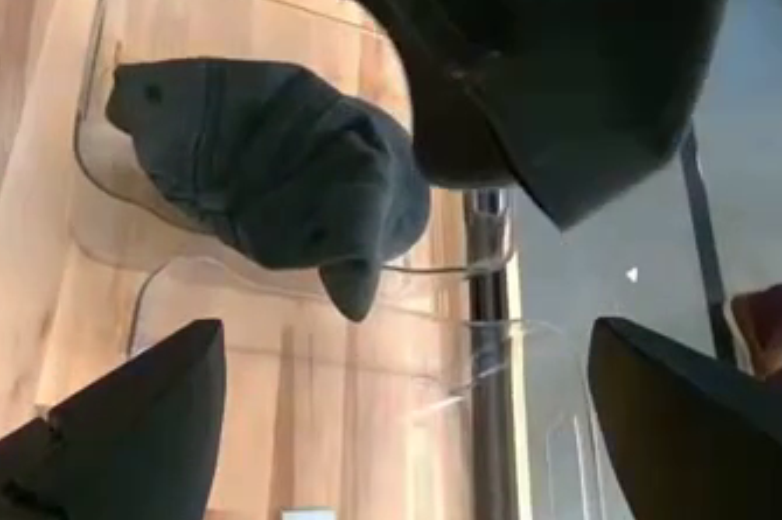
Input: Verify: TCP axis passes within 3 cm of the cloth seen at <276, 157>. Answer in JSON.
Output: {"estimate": false}
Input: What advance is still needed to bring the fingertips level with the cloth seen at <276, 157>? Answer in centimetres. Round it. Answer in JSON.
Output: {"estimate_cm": 26}
